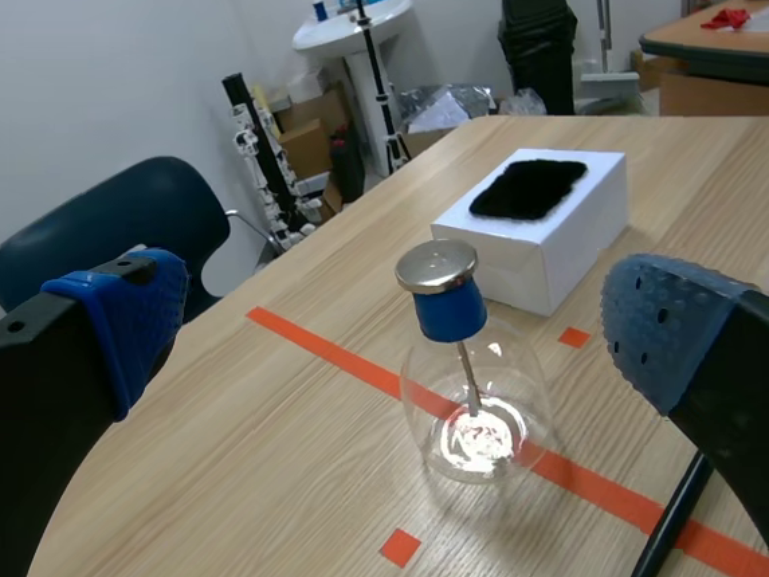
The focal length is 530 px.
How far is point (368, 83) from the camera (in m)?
2.40
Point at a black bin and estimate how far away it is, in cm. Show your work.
Position in the image: (540, 28)
Opposite edges: (501, 44), (574, 47)
Span in pixels = sqrt((574 - 501)^2 + (47 - 44)^2) = 73 px
Physical span ≈ 29.5 cm
Depth = focal length * physical span / span in pixels = 530 * 29.5 / 73 = 214.2 cm
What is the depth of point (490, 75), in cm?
248.2
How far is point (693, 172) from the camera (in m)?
0.56
